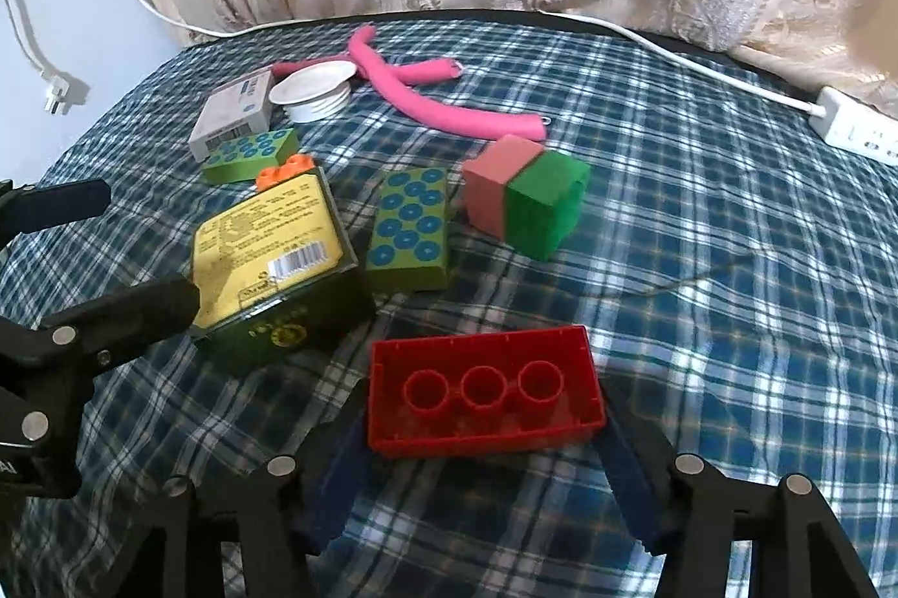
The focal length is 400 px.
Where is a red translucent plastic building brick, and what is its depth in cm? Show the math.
Position in the image: (505, 392)
Opposite edges: (368, 402), (598, 384)
Apparent size = √((598 − 368)² + (402 − 384)²) = 231 px
Actual size ≈ 6.2 cm
Distance from the camera = focal length × actual size ÷ apparent size = 400 × 6.2 ÷ 231 = 10.7 cm
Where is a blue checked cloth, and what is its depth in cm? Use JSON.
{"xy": [782, 298], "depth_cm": 14.4}
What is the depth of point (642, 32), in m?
0.32
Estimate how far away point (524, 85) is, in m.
0.25
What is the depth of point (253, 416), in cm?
12.0
